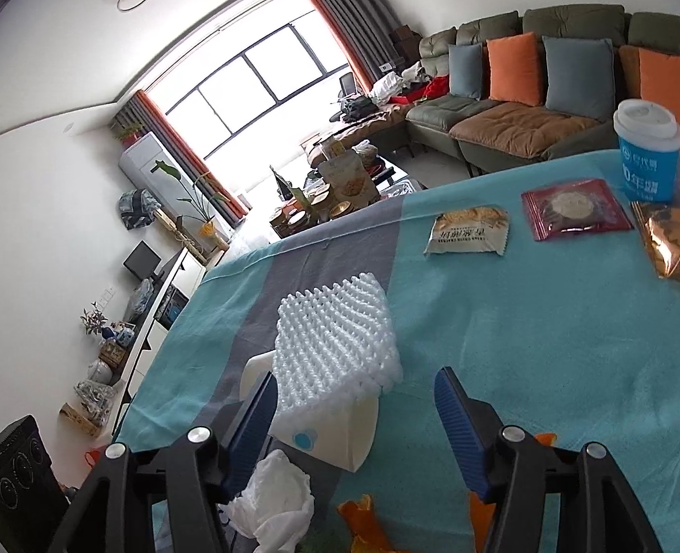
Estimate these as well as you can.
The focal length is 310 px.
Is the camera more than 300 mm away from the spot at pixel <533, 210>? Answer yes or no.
No.

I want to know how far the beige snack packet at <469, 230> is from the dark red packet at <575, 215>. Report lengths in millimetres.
89 mm.

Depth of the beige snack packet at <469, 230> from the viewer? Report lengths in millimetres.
216 mm.

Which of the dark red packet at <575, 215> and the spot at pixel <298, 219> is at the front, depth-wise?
The dark red packet at <575, 215>.

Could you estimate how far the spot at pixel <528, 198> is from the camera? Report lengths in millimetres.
218 mm.

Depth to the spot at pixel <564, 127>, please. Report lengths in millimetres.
847 mm.

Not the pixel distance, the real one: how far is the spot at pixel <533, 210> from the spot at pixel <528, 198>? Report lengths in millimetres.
18 mm.

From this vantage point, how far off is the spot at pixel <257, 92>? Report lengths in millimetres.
4052 mm.

